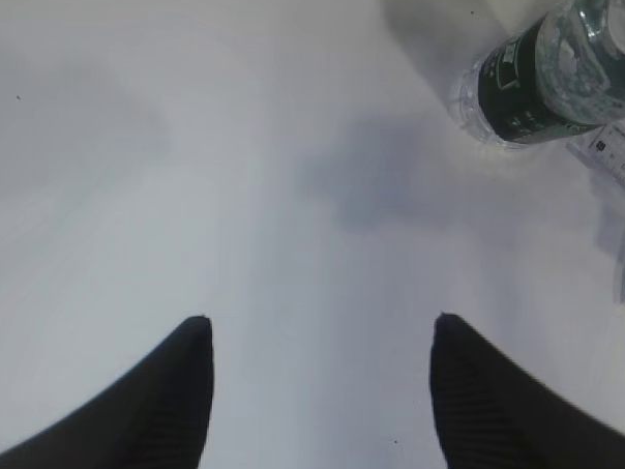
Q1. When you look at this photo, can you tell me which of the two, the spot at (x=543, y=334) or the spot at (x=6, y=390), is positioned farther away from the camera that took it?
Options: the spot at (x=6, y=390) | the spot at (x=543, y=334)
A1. the spot at (x=543, y=334)

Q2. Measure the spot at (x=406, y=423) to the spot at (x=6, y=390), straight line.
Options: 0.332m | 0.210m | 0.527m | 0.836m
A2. 0.210m

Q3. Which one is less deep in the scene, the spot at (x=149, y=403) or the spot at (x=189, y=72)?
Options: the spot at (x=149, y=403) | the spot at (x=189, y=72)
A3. the spot at (x=149, y=403)

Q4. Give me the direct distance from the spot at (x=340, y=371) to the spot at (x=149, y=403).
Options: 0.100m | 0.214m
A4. 0.214m

